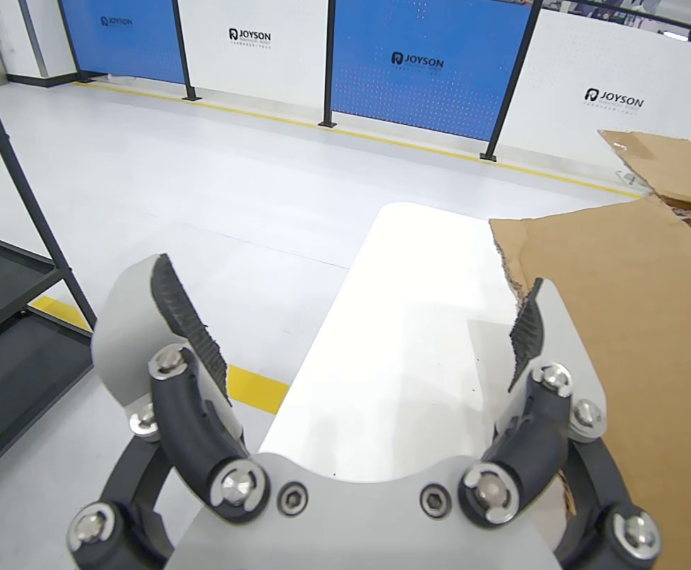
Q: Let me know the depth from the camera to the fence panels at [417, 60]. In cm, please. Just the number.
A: 245.9
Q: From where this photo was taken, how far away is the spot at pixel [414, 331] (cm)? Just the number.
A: 32.0
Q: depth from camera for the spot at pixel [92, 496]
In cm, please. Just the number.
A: 78.7
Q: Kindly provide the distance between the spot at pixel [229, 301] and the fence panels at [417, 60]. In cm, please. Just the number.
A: 236.3
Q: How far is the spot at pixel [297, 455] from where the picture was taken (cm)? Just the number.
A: 22.8
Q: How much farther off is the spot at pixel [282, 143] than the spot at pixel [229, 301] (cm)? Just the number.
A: 122.7
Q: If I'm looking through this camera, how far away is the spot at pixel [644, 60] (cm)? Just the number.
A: 201.8
